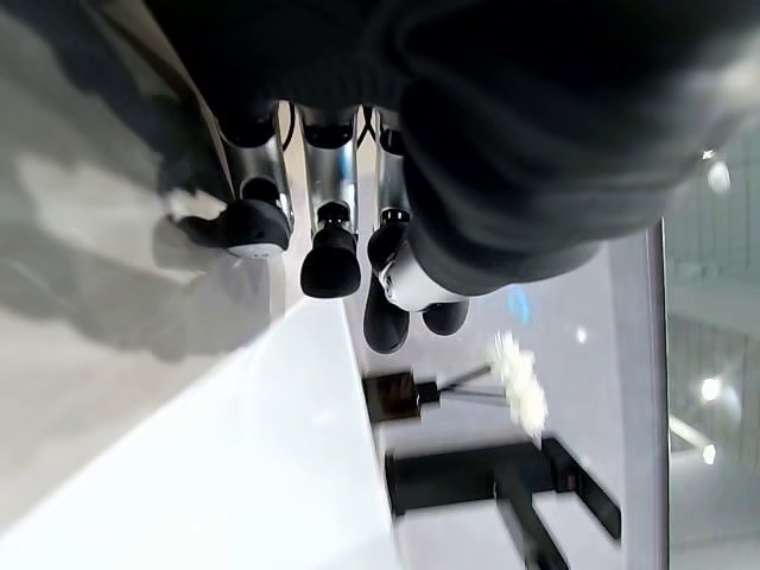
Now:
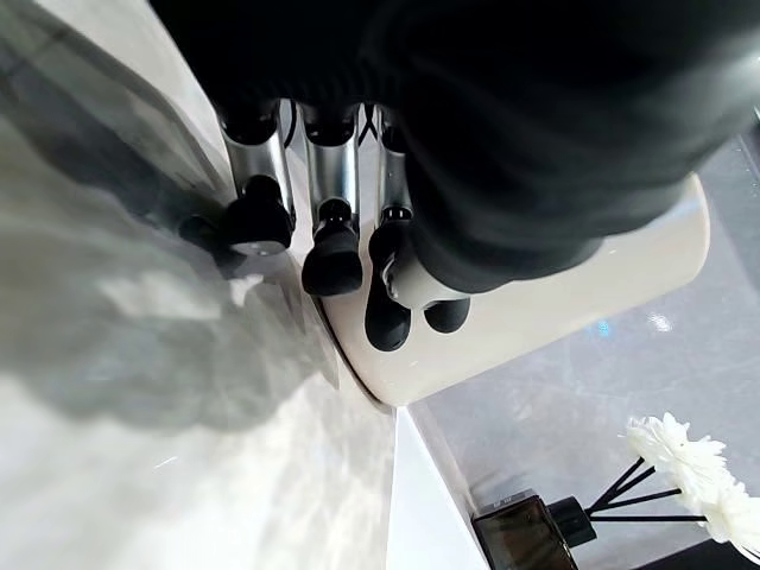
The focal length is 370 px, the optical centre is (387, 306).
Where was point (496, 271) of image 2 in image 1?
on the gripper
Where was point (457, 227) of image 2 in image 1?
on the gripper
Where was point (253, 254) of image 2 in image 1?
on the gripper
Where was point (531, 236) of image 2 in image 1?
on the gripper
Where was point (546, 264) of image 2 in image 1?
on the gripper
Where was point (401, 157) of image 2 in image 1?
on the gripper
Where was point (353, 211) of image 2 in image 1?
on the gripper
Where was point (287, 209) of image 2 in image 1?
on the gripper
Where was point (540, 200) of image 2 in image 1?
on the gripper
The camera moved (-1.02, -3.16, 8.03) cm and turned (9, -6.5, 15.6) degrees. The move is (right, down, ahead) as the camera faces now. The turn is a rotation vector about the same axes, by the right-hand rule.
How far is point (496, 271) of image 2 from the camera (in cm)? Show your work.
In image 1: it moves with the camera, so can't triangulate
Depth by eye ≈ 7.5 cm
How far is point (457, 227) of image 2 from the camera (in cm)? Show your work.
In image 1: it moves with the camera, so can't triangulate
Depth by eye ≈ 6.7 cm
